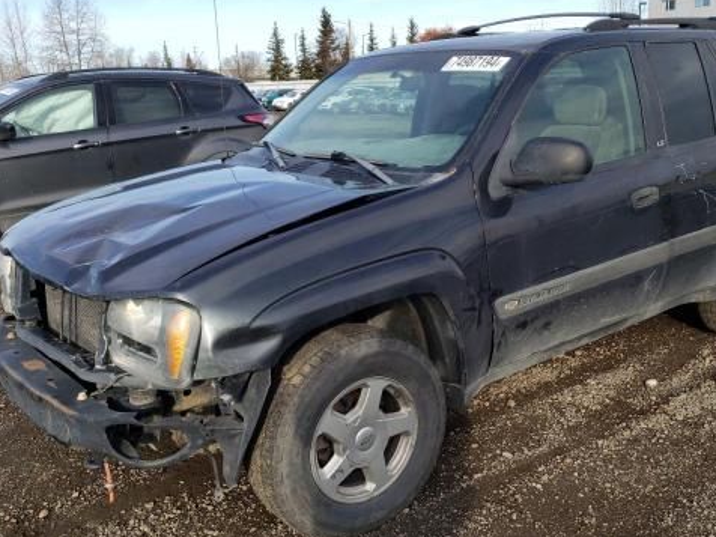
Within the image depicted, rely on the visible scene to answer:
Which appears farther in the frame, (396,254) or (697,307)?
(697,307)

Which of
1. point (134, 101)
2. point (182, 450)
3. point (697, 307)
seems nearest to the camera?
point (182, 450)

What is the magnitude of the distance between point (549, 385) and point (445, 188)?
1686 mm

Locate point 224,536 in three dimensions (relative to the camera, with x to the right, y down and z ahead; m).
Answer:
(-0.52, 1.05, 3.01)

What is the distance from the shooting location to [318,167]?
3.54 meters

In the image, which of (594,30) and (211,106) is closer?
(594,30)

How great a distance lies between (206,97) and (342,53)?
66.5 metres

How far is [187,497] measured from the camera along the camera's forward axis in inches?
129

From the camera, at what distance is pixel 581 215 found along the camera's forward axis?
3461 mm

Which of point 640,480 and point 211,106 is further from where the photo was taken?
point 211,106

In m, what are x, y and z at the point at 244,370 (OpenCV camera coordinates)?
(-0.37, 0.34, 2.55)

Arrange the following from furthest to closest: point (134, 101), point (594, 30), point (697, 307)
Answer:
point (134, 101), point (697, 307), point (594, 30)

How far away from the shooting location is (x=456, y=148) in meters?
3.26

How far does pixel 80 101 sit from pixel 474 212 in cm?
570

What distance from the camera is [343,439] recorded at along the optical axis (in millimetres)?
2870

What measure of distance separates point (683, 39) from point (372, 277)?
2662 mm

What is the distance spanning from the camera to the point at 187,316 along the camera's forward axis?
2.52 meters

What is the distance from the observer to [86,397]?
8.93 ft

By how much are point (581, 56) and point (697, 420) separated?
1.92 m

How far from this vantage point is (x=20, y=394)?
3.00 meters

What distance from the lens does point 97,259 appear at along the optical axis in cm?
284

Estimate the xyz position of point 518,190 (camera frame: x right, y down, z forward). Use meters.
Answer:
(0.69, -0.34, 3.26)

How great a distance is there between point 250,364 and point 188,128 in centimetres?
595
